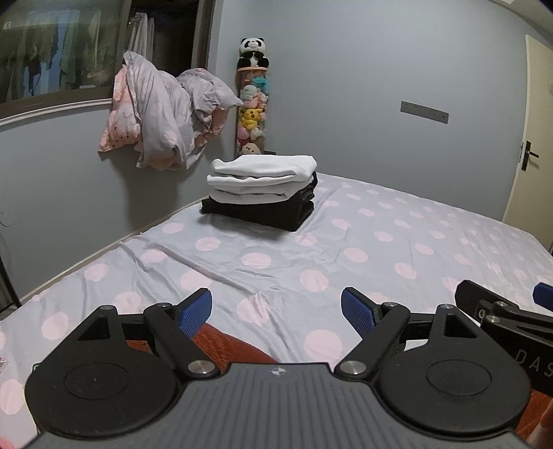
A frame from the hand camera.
(1) What's the depth of the spot at pixel (454, 208) in this frame?
Solution: 1167 mm
(2) Could you check if the spot at pixel (418, 121) is closer to the camera than 1000 mm?
Solution: no
(3) Is the spot at pixel (326, 188) nearer to the camera than the spot at pixel (150, 269), or the other way round?
Solution: the spot at pixel (150, 269)
